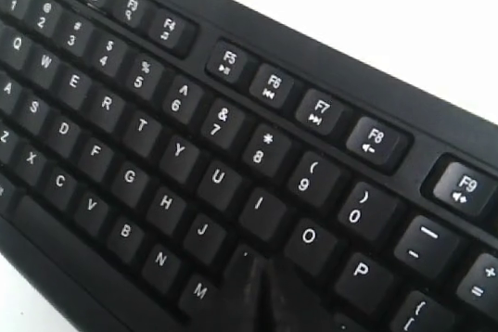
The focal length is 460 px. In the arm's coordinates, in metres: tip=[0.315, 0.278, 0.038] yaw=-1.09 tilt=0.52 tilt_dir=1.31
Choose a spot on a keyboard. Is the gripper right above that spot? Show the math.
Keyboard: pixel (158, 141)
Spot straight below the gripper: (296, 288)
Offset right in the image: about -0.057 m
Offset up in the image: about 0.049 m
Image right, in the arm's axes = (cos(yaw), sin(yaw)) = (cos(-1.09), sin(-1.09)) = (0.462, -0.887)
Image up, in the arm's axes = (-sin(yaw), cos(yaw)) = (0.887, 0.462)
Move = offset right * image right + offset up * image up = -0.057 * (0.462, -0.887) + 0.049 * (0.887, 0.462) = (0.017, 0.073) m
New position = tip + move = (0.315, 0.278) + (0.017, 0.073) = (0.332, 0.351) m
Distance to move = sqrt(0.017^2 + 0.073^2) = 0.075 m
Lined up (within 0.02 m)? 0.075 >= 0.02, so no
